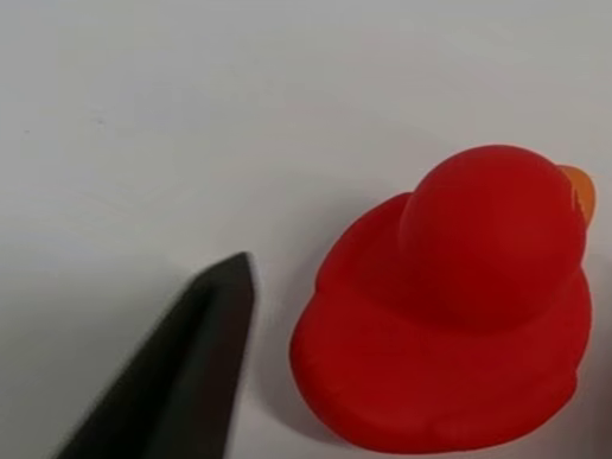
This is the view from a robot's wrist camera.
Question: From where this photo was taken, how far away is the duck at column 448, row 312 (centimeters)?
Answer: 11 cm

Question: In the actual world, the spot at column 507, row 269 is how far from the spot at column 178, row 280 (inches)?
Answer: 3 in

